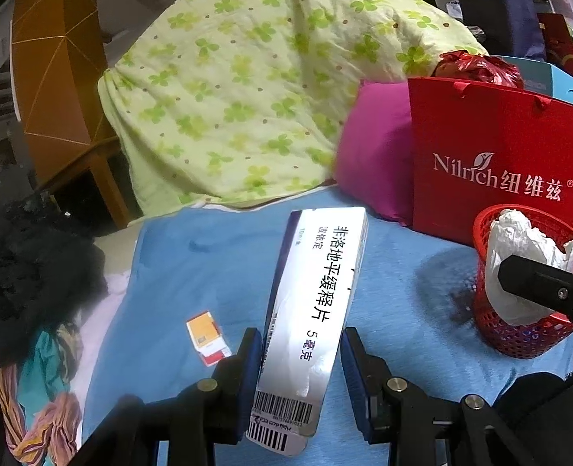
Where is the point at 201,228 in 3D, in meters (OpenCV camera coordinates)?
(-0.258, -0.016, 0.775)

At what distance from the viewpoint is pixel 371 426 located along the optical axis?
0.191 feet

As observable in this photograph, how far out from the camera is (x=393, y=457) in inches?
1.74

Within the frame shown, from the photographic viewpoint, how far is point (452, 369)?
0.261m

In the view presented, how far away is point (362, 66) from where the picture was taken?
72.5cm

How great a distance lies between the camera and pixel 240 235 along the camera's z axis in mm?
724

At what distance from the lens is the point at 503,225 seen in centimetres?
10.3

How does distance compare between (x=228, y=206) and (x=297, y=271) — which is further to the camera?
(x=228, y=206)

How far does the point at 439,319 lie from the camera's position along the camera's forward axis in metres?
0.334

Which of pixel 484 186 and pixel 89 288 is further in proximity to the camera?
pixel 89 288

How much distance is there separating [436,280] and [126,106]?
125.4 cm

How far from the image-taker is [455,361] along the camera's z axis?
0.881 ft

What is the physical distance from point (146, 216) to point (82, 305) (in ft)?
1.937

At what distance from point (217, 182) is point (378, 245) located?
0.673 meters

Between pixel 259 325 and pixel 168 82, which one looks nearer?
pixel 259 325

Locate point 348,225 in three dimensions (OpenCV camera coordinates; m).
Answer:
(0.032, -0.004, 0.133)

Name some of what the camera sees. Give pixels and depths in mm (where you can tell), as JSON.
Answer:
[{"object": "red mesh basket", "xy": [528, 338]}, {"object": "flattened medicine carton", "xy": [320, 290], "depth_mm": 115}, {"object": "red paper bag", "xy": [497, 164], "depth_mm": 315}, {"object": "blue cloth", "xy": [178, 282], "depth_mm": 612}]

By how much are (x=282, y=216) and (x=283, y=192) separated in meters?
0.210
